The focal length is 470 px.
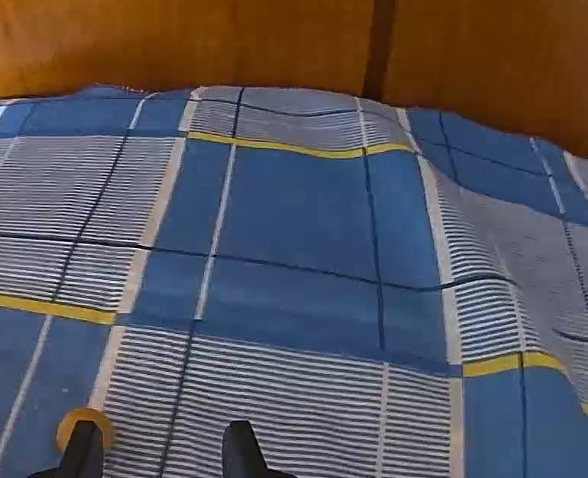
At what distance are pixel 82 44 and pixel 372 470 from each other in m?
0.385

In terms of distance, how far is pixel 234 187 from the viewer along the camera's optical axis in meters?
0.290

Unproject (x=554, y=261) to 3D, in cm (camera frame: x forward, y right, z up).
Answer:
(28.7, 18.3, -0.8)

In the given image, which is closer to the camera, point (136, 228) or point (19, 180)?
point (136, 228)

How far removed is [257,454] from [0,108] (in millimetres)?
383

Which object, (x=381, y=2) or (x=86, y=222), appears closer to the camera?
(x=86, y=222)

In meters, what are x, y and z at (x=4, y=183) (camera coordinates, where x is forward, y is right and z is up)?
(0.277, -0.195, 0.044)

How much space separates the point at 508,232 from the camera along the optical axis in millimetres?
298

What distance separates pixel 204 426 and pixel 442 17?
1.140ft

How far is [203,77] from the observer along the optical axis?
0.385 metres

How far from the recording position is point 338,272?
0.830 ft

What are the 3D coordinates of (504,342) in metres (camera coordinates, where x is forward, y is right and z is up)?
(0.214, 0.109, -0.046)

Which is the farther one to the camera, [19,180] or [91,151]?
[91,151]

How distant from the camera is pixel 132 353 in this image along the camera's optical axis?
0.204 meters

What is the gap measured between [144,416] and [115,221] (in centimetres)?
12.4

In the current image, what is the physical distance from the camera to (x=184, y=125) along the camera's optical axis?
1.074 feet

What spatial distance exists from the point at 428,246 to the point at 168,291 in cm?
14.8

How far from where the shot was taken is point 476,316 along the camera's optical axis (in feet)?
0.755

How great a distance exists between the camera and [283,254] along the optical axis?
10.12 inches

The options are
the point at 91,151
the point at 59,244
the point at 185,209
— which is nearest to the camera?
the point at 59,244

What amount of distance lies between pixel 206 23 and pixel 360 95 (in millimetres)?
142

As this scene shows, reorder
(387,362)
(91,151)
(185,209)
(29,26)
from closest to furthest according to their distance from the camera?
(387,362) < (185,209) < (91,151) < (29,26)

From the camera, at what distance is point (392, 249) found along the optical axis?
26.9 cm
